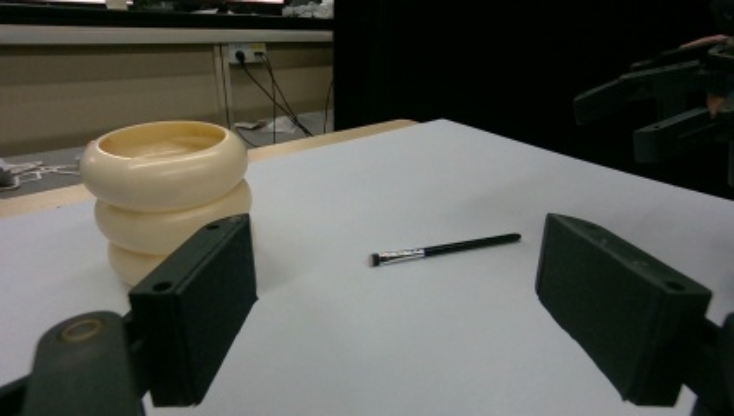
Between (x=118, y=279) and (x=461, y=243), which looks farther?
(x=461, y=243)

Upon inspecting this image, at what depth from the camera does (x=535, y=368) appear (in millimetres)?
229

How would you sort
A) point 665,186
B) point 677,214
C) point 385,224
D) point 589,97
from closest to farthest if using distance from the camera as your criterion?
point 589,97 < point 385,224 < point 677,214 < point 665,186

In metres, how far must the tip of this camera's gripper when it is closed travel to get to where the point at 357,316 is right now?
0.159

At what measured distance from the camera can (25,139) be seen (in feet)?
4.295

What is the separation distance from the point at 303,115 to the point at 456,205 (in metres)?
1.668

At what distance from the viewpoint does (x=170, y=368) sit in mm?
64

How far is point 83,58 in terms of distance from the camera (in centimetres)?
131.2

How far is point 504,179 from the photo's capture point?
1.595 ft

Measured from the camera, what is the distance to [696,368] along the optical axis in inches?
2.52

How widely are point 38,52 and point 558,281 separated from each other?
1.698m

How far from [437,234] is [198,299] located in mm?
308

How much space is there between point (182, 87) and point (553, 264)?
1744mm

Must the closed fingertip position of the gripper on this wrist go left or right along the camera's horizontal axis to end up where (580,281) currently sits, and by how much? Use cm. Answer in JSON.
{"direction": "right", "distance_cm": 3.8}

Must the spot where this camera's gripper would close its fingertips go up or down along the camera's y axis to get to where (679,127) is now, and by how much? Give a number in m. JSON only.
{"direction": "up", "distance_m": 0.057}

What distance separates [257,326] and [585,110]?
303mm

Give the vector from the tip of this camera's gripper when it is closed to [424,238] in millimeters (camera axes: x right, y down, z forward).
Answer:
(45, 20, 238)

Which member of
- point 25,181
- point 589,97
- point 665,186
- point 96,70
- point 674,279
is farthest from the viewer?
point 25,181

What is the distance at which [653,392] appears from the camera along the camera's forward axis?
2.71 inches

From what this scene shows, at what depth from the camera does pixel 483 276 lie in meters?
0.306

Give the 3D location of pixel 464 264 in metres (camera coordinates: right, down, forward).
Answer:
(0.083, 0.047, 0.319)

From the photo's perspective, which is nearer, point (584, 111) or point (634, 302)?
point (634, 302)

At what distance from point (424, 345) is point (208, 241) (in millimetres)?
192

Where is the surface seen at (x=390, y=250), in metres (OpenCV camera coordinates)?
(0.021, 0.037, 0.332)

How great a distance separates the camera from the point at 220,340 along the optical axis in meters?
0.075

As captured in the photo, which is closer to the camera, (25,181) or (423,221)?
(423,221)

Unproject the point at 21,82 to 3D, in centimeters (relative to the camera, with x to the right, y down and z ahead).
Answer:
(-114.8, -42.0, 124.2)
